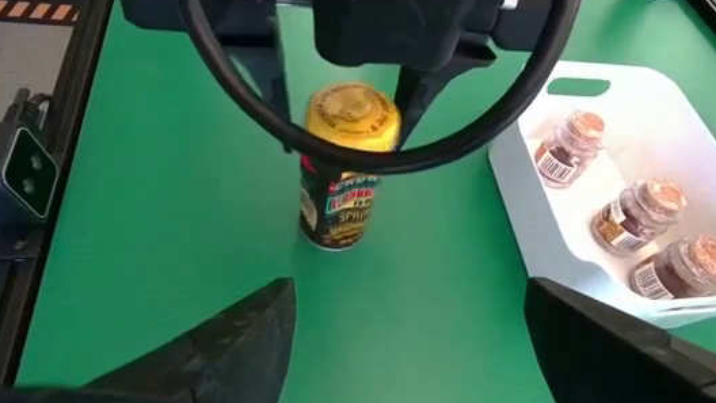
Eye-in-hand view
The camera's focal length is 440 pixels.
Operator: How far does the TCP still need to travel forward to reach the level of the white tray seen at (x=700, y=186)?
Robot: Still 8.6 in.
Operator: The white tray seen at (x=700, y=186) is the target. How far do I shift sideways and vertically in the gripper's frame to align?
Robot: The gripper should go 9.1 in to the right and 1.2 in down.
